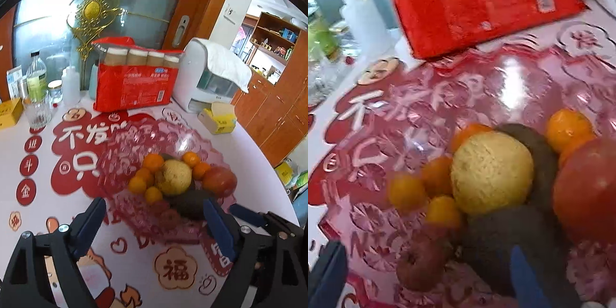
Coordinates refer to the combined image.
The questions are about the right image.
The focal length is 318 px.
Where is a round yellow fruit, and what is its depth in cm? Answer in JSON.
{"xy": [490, 174], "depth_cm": 20.7}
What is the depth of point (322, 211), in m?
0.342
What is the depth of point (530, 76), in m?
0.295
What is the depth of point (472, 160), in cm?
21.4
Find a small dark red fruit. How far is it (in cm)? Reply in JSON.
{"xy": [420, 265], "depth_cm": 19.9}
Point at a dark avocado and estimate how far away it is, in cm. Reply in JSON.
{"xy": [501, 237], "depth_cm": 16.9}
